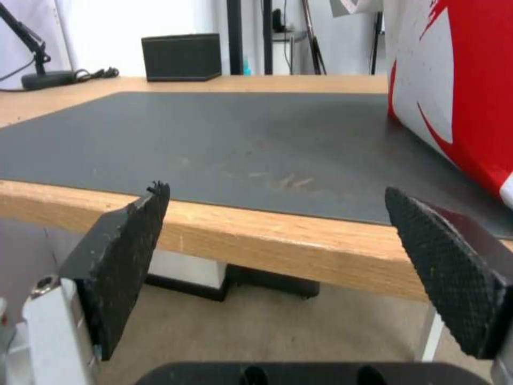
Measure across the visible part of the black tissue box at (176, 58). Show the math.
True size ≈ 22.6 cm
Edges: (144, 60), (220, 56)
Size in the image = √((220 - 144)² + (60 - 56)²) = 76 px
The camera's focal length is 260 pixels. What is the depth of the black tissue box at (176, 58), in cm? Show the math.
Depth = focal length · true size / size in the image = 260 · 22.6 / 76 = 77.3 cm
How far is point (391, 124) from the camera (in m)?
0.358
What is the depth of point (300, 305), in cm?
121.5
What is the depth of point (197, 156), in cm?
30.1
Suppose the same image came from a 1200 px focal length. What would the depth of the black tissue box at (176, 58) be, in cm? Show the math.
Depth = focal length · true size / size in the image = 1200 · 22.6 / 76 = 356.8 cm
